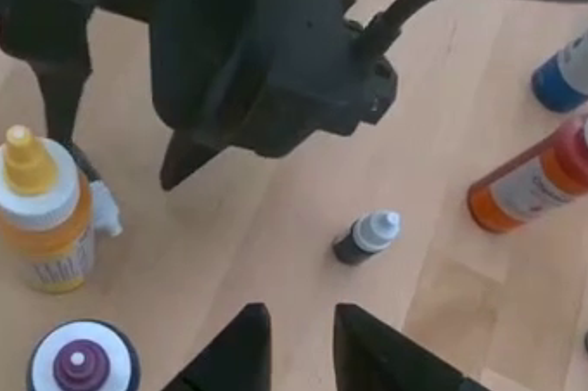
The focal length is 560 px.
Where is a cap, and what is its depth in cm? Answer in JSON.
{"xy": [33, 184], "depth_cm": 16.1}
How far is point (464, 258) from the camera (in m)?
0.304
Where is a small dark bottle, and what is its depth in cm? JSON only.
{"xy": [370, 234], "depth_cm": 25.8}
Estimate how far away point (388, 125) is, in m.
0.320
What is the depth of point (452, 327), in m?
0.290
